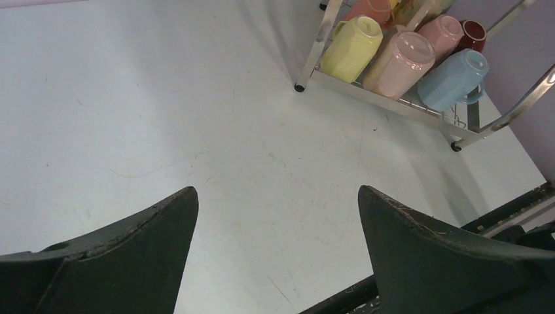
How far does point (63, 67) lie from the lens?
1.679ft

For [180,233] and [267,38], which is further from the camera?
[267,38]

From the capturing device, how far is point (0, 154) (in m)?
0.441

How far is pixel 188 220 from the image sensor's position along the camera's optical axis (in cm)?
13.5

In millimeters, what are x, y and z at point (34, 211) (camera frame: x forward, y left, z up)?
(424, 372, -81)

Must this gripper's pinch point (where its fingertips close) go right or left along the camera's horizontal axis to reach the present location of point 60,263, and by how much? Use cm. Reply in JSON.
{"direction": "left", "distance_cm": 4.3}

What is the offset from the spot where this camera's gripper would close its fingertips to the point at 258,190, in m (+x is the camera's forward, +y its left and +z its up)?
(0.357, 0.035, -0.041)

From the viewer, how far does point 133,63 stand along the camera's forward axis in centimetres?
54.4

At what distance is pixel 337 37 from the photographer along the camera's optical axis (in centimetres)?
50.8

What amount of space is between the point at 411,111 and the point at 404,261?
0.540 meters

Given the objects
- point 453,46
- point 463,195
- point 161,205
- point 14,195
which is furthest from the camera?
point 463,195

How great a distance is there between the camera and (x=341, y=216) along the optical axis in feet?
1.715

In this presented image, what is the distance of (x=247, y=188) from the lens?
50.4 centimetres

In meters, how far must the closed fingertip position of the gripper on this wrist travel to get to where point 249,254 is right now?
0.351

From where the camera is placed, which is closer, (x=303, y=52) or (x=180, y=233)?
(x=180, y=233)

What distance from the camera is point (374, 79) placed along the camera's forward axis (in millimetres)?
539

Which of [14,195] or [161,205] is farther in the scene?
[14,195]

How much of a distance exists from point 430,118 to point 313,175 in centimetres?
26.6

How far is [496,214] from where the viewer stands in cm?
59.8

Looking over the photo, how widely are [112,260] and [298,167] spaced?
1.545 ft

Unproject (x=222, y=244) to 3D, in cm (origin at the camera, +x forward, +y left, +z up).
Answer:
(46.3, 9.2, -14.3)

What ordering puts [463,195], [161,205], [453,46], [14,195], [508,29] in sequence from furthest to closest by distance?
[508,29], [463,195], [453,46], [14,195], [161,205]

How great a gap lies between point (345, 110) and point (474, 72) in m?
0.239

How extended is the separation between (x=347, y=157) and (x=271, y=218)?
0.200m

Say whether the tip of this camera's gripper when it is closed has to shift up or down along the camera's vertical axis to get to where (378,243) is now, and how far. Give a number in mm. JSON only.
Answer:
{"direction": "down", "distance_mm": 18}

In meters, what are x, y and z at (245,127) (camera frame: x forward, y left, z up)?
(0.544, 0.064, 0.059)

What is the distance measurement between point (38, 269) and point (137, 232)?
0.035 m
